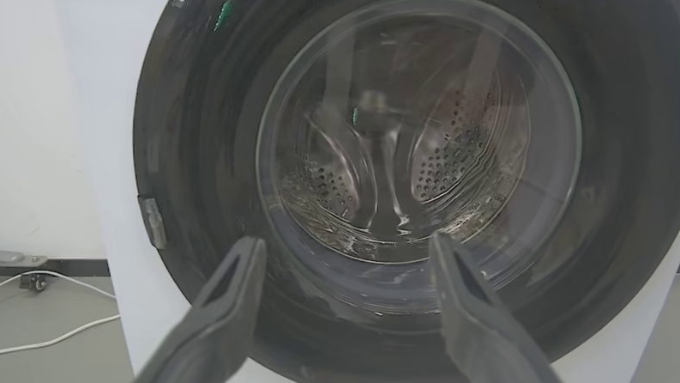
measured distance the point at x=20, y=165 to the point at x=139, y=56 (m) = 0.856
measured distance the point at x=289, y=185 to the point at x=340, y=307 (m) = 0.139
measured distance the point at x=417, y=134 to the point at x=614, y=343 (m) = 0.346
